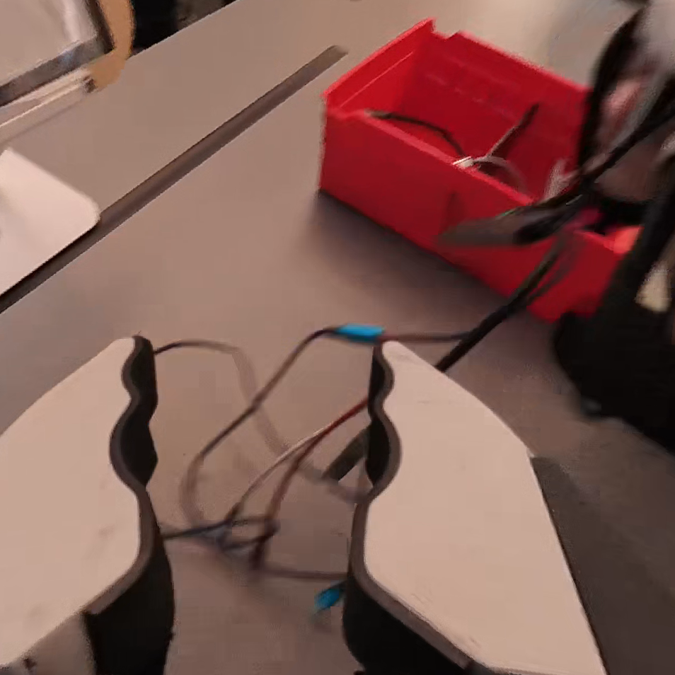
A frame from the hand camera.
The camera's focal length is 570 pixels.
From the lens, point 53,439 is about 9 cm away.
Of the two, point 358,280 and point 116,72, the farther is point 358,280.
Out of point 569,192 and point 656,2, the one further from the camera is point 569,192.
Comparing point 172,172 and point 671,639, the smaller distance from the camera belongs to point 671,639.
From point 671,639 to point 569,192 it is 24 cm.
